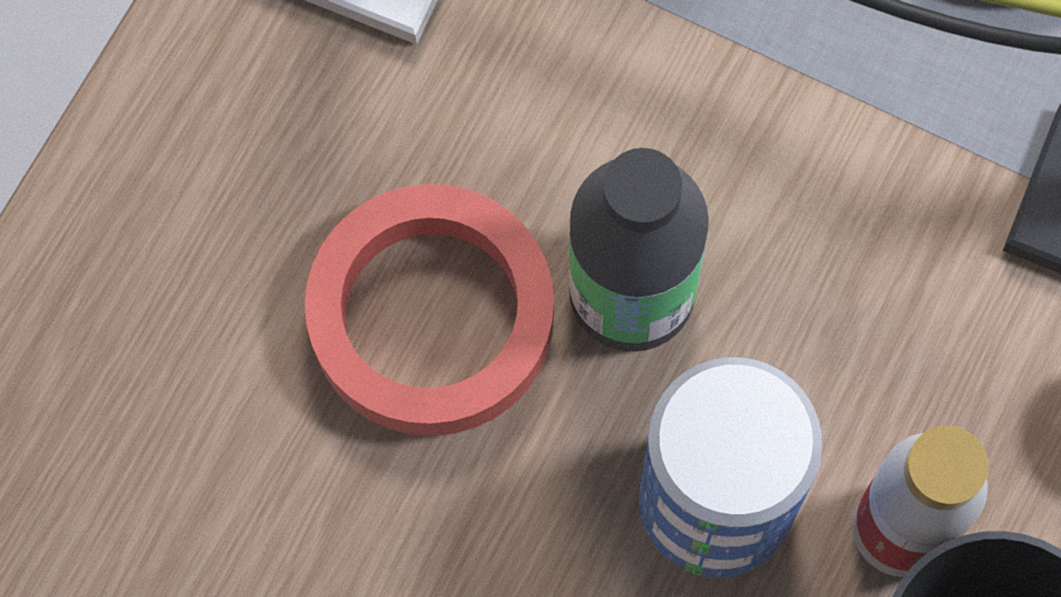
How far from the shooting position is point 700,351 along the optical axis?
1037mm

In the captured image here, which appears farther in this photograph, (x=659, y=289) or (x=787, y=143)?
(x=787, y=143)

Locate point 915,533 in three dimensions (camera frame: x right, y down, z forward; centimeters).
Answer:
(14.9, 9.1, 92.4)

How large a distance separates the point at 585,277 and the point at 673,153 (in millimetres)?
121

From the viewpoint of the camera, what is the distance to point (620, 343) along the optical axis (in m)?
1.027

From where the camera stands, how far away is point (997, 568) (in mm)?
949

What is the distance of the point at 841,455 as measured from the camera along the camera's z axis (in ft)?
3.357

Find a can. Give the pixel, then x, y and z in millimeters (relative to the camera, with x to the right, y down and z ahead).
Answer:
[728, 465], at (75, 63, 898)

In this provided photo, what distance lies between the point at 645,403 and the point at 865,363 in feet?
0.320

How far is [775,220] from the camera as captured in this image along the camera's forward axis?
1.053 meters

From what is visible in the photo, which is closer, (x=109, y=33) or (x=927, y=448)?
(x=927, y=448)

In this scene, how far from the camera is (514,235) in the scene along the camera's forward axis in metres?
1.028

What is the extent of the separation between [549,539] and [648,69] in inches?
8.63

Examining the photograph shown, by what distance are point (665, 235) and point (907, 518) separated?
14.4 centimetres

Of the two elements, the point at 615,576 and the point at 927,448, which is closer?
the point at 927,448

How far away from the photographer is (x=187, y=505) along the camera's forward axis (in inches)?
40.19

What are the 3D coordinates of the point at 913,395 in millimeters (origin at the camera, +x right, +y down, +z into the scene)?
(166, 42, 1030)

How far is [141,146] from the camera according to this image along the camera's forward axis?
3.500ft
